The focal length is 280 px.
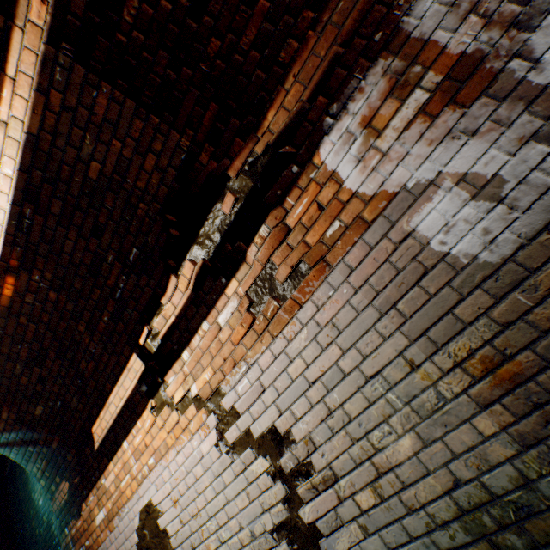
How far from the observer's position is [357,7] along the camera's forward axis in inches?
57.5

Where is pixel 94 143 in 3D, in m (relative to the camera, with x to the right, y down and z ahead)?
(-1.39, -1.00, 2.11)

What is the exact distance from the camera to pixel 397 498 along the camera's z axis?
1390 mm

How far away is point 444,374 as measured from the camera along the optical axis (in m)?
1.28

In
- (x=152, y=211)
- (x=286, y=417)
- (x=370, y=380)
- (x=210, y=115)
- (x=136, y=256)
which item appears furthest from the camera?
(x=136, y=256)

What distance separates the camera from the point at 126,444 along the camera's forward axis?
2.92 meters

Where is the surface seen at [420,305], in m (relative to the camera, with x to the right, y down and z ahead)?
(0.71, 0.15, 1.34)

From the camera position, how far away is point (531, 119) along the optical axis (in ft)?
3.63

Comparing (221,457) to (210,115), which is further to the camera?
(221,457)

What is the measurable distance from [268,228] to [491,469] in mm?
1612

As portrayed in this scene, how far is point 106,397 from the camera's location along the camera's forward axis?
3033 mm

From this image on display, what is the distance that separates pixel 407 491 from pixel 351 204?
150cm

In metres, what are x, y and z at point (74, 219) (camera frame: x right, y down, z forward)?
(-1.73, -0.48, 2.38)

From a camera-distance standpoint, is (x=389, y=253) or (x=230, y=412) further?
(x=230, y=412)

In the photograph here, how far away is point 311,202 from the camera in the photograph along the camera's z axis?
1.66 m

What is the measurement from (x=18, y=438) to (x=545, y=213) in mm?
5889

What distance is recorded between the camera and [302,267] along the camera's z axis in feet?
5.57

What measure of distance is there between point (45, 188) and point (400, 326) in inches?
111

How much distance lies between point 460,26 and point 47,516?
762 centimetres

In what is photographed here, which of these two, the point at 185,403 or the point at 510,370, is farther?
the point at 185,403

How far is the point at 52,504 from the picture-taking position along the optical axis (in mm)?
4039

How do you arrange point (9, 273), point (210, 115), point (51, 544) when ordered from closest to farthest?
point (210, 115)
point (9, 273)
point (51, 544)

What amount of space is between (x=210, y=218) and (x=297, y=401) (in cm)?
141
